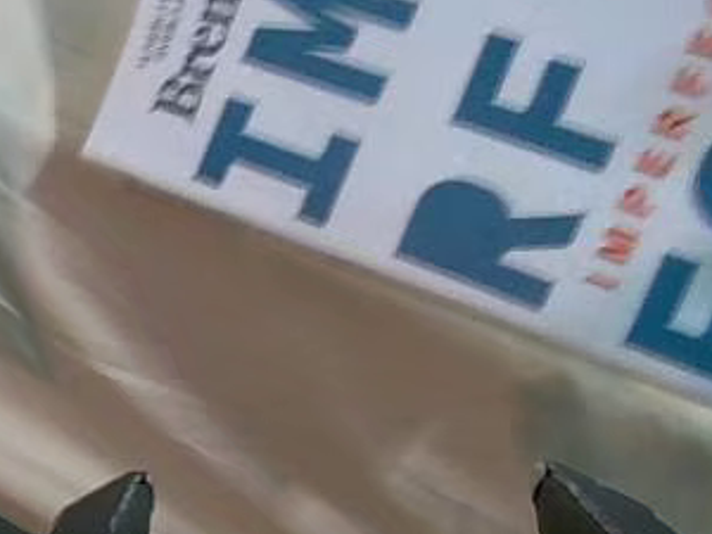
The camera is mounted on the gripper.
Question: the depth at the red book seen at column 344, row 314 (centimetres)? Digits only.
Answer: not visible

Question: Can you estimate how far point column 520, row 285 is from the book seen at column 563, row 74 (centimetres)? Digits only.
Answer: 5.4

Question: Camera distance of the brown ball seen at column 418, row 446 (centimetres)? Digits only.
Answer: brown ball not visible

